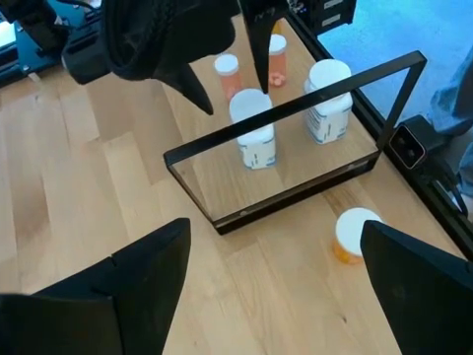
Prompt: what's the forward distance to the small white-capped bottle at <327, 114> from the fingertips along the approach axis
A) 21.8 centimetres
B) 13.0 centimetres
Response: A

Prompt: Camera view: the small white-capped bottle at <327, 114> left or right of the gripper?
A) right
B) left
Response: A

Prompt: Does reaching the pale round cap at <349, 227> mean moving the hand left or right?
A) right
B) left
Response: A

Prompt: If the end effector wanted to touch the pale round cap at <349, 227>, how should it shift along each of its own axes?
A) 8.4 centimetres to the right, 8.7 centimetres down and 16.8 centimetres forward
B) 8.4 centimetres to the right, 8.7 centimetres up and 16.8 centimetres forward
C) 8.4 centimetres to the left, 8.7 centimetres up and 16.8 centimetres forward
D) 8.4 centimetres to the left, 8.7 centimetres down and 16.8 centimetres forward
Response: A

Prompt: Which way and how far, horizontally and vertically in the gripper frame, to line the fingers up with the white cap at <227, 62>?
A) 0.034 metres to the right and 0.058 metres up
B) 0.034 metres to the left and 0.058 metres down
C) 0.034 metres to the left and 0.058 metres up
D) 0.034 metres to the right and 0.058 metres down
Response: C

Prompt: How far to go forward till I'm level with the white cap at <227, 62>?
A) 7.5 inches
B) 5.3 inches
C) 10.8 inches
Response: C

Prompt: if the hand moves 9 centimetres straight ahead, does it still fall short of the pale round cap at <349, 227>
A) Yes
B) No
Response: A

